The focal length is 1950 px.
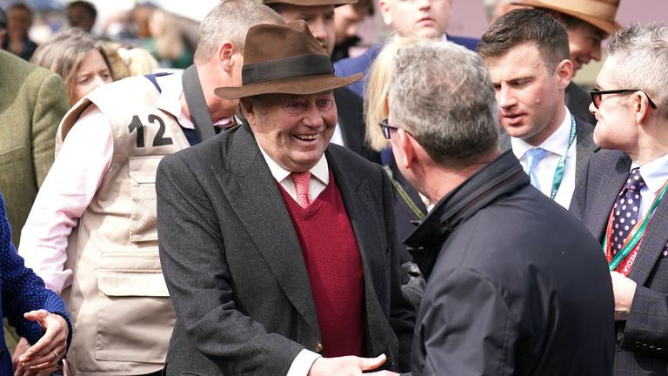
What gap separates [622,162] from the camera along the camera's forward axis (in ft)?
25.4

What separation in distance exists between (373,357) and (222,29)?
2.08 m

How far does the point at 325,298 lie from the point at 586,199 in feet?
4.92

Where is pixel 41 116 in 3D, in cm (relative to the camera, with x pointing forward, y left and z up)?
(945, 142, 35)

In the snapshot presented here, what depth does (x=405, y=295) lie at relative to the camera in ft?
25.3

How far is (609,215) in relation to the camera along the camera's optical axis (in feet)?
24.6

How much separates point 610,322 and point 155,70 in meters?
8.47

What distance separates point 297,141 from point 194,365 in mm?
875

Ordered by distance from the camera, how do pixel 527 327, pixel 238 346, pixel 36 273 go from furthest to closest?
pixel 36 273
pixel 238 346
pixel 527 327

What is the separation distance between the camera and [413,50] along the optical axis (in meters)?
5.63

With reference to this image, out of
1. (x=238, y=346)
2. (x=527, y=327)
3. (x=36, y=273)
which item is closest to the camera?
(x=527, y=327)

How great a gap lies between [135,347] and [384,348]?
4.97 feet

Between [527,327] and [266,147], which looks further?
[266,147]

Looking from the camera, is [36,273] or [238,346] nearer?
[238,346]

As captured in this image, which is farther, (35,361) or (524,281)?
(35,361)

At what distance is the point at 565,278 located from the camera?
5.22 m

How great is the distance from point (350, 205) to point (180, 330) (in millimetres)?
788

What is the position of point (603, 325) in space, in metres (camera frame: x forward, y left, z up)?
(5.38, -0.74, -0.38)

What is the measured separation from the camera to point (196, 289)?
21.5ft

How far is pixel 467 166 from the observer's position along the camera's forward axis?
5.48 meters

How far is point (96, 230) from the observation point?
8.14 m

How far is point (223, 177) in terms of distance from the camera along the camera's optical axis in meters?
6.85

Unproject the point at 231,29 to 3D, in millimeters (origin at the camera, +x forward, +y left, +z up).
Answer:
(8445, 442, 686)
